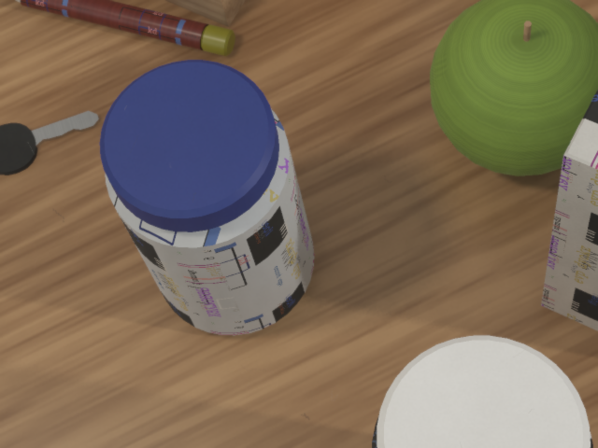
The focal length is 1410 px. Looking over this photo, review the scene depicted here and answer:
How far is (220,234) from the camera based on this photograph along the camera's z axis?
0.458 metres

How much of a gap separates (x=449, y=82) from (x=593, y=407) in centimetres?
13.1

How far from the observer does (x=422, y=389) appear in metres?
0.379

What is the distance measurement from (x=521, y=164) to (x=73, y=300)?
0.183 metres

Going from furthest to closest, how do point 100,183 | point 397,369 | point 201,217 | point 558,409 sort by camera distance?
1. point 100,183
2. point 397,369
3. point 201,217
4. point 558,409

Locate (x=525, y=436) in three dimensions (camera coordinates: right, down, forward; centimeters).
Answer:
(6.0, 5.6, 37.1)

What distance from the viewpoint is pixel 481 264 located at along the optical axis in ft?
1.793

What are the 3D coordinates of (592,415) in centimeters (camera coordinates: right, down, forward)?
(10.8, 7.1, 51.8)

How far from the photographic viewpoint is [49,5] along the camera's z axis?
0.605 metres

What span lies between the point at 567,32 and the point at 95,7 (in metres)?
0.205

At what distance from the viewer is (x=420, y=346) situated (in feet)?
1.758

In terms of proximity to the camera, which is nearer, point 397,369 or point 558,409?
point 558,409

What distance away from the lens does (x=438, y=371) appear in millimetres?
381

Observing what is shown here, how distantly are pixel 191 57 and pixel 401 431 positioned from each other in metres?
0.265

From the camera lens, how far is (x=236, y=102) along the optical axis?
45.6 centimetres

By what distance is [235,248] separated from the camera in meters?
0.467

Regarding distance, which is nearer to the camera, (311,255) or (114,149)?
(114,149)
